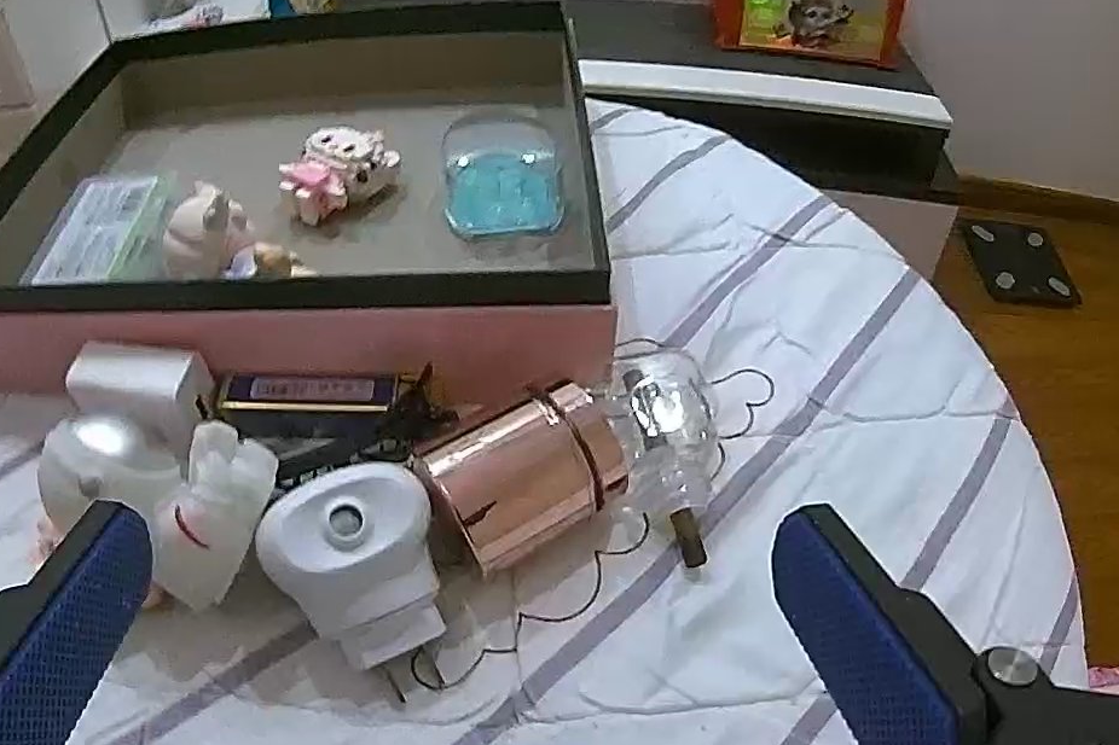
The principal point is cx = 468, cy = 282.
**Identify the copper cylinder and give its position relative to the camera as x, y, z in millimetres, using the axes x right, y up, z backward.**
(23, -46, -200)

